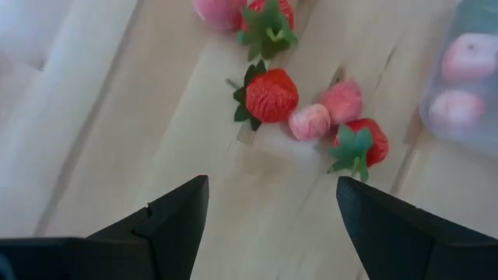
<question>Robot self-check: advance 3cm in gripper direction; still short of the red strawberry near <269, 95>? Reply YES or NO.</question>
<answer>YES.</answer>
